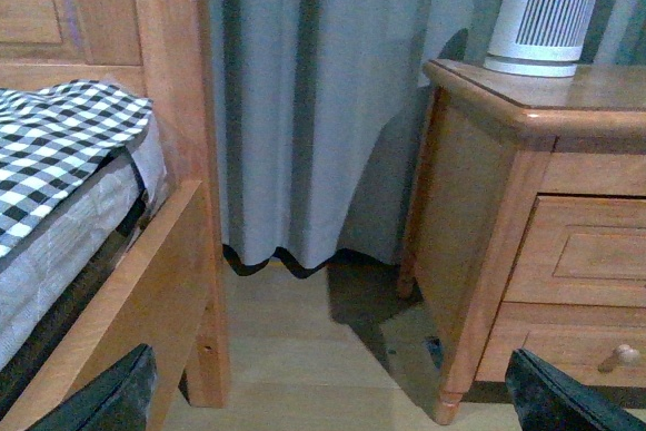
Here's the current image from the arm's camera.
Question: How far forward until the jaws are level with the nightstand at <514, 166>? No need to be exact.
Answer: Ignoring sideways offset, the nightstand at <514, 166> is ahead of the fingertips along the tool axis by 37 centimetres.

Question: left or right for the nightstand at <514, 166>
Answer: To grasp the nightstand at <514, 166>, the jaws have to slide right.

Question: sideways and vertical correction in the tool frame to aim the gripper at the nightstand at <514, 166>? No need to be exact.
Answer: The alignment correction needed for the nightstand at <514, 166> in the tool frame is 22 centimetres to the right and 6 centimetres down.

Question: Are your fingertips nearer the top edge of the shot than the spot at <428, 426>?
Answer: Yes.

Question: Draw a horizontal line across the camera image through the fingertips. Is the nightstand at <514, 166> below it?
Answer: No.

